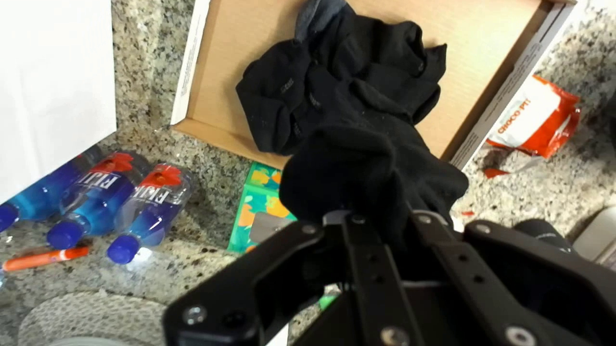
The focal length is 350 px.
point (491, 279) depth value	3 inches.
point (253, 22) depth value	18 inches.
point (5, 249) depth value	20 inches.
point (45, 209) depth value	18 inches.
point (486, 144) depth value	20 inches.
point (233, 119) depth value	20 inches.
